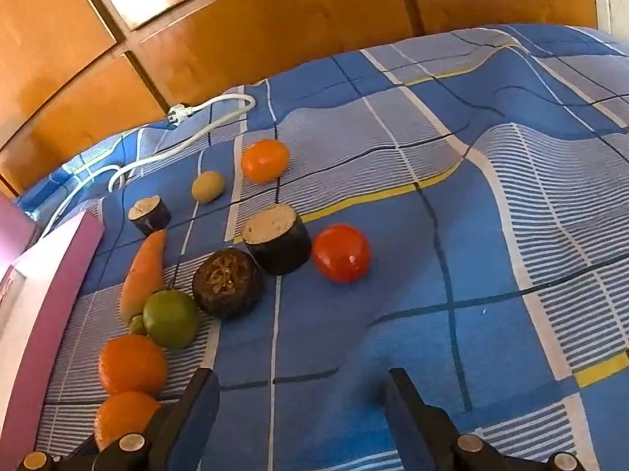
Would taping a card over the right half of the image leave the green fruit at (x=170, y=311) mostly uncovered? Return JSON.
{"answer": "yes"}
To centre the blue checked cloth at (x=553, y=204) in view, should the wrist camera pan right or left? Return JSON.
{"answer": "right"}
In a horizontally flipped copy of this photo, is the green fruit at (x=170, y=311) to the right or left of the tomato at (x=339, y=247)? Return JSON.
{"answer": "right"}
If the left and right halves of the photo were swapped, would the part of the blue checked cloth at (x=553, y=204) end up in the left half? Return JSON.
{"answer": "yes"}
